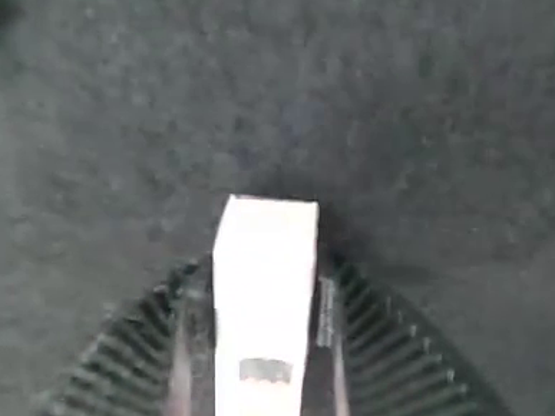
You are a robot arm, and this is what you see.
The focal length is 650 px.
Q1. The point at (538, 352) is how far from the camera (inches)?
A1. 5.3 in

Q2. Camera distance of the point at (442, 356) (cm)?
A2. 10.0 cm

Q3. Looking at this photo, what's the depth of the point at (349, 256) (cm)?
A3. 12.7 cm

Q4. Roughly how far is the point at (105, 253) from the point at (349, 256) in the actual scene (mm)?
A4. 49 mm

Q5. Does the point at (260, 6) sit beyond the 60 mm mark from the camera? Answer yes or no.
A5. Yes

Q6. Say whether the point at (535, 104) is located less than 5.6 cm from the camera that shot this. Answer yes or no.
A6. No

